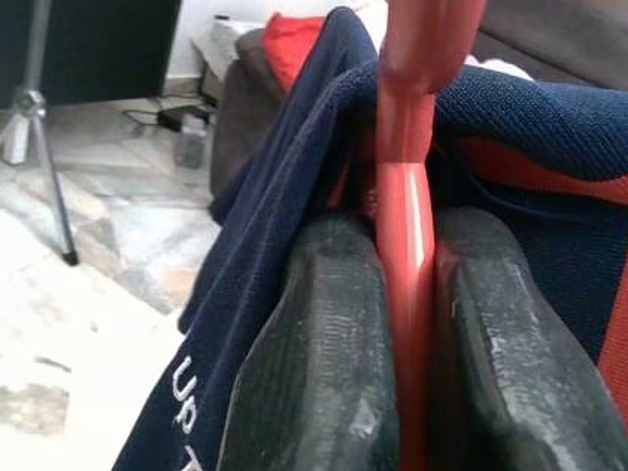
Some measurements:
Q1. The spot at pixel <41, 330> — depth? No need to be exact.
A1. 112 cm from the camera.

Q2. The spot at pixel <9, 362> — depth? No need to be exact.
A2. 104 cm from the camera.

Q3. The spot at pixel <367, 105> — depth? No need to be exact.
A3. 9 cm from the camera.

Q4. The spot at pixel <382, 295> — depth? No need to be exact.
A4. 7 cm from the camera.

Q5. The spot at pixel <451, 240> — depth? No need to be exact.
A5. 8 cm from the camera.

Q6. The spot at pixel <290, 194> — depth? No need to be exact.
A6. 9 cm from the camera.

